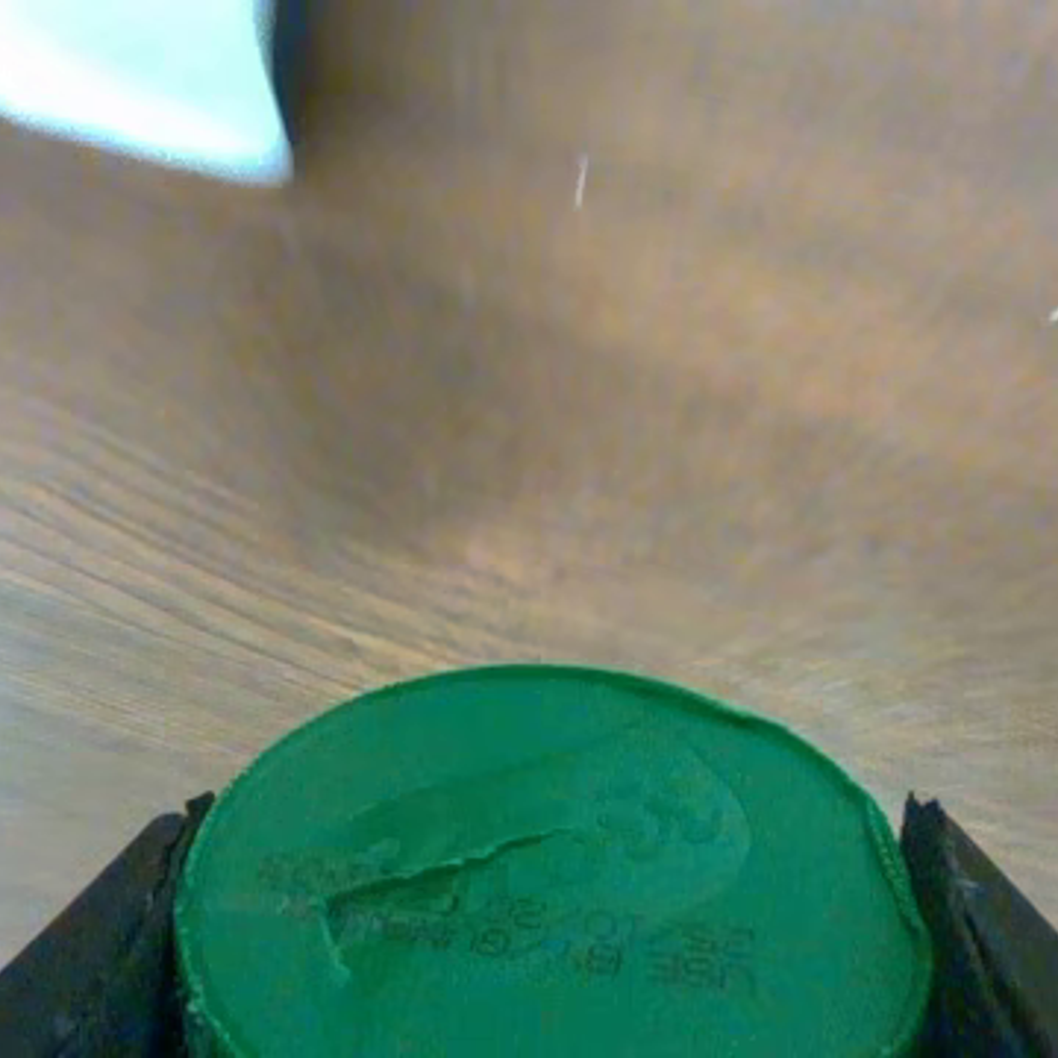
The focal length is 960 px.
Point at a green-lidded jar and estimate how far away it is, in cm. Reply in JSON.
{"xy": [536, 862], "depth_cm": 7.3}
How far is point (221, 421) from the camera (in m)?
0.222
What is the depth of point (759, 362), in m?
0.224
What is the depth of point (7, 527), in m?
0.222
